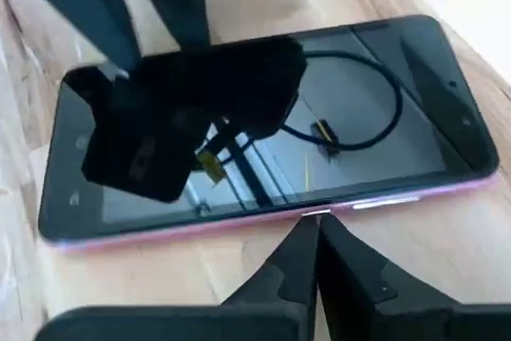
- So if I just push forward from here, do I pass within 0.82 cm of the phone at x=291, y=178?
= no
